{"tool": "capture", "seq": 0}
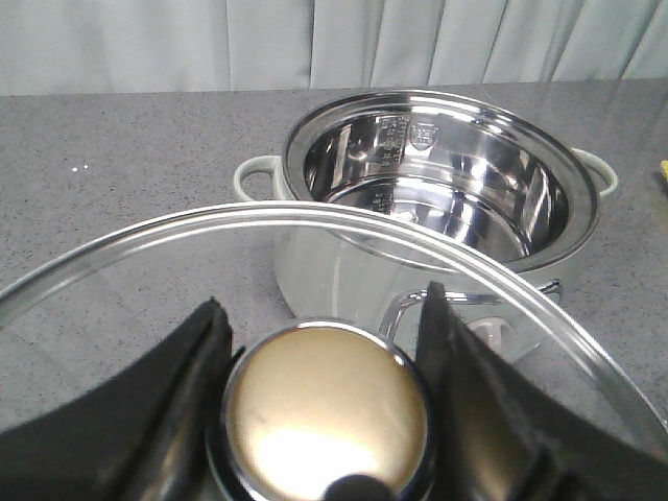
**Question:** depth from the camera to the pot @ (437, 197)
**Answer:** 48.8 centimeters or so.

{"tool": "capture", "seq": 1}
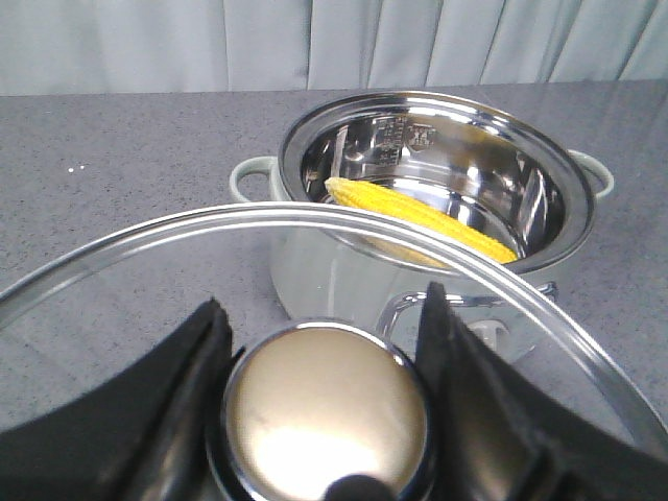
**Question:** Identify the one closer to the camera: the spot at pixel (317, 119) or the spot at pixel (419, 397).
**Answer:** The spot at pixel (419, 397), it seems.

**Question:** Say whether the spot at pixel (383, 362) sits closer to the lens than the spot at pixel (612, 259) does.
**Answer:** Yes.

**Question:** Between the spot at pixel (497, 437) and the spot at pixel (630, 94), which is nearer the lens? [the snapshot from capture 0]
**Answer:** Pretty sure it's the spot at pixel (497, 437).

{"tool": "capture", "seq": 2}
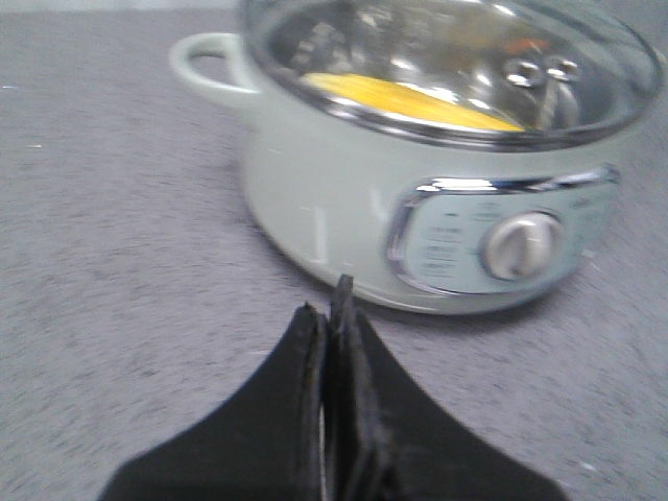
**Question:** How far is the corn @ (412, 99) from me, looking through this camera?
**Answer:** Maybe 32.6 centimeters.

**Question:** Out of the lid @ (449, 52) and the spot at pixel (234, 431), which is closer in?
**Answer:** The spot at pixel (234, 431) is nearer the lens.

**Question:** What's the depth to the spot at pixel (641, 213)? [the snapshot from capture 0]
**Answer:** About 58.6 centimeters from the camera.

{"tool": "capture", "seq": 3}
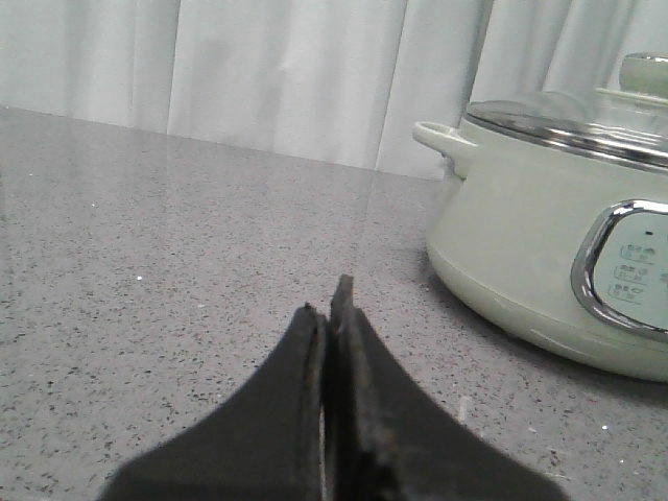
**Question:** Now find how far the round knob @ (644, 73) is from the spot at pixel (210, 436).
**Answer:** approx 38.3 centimeters

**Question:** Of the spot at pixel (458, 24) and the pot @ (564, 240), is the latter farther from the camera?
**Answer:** No.

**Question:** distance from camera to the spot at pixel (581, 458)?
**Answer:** The depth is 24.4 centimeters.

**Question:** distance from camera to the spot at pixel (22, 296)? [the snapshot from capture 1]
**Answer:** The camera is 15.3 centimeters from the spot at pixel (22, 296).

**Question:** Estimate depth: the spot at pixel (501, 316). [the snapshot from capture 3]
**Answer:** 32.8 centimeters from the camera.

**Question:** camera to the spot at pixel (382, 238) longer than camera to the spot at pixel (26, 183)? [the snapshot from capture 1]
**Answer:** No.

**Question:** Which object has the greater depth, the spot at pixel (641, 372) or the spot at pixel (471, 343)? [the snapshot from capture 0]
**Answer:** Probably the spot at pixel (641, 372).

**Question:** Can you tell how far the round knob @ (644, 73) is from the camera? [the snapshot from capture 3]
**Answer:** Its depth is about 34.7 centimeters.

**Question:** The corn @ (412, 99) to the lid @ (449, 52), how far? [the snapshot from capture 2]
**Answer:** Close to 10.1 centimeters.

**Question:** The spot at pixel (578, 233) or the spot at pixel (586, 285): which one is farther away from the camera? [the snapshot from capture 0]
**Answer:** Looks like the spot at pixel (586, 285).

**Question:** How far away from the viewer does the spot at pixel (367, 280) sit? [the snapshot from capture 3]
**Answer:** Around 39.6 centimeters.

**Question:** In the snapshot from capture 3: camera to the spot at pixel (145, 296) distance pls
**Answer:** It's about 31.9 centimeters away.

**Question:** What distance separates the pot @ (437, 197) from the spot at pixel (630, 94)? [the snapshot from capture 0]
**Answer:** Roughly 54.7 centimeters.

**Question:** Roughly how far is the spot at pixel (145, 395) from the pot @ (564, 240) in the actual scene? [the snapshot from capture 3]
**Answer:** Around 23.5 centimeters.

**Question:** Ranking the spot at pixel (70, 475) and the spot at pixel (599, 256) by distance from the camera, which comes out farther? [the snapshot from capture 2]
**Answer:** The spot at pixel (599, 256) is further.

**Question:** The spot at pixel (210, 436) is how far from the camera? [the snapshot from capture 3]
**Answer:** Somewhere near 6.5 centimeters.

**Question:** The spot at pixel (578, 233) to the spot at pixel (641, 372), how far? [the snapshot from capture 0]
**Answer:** It's about 16.7 centimeters.

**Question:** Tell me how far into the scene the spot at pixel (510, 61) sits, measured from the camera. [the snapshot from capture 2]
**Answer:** 37.6 centimeters, roughly.

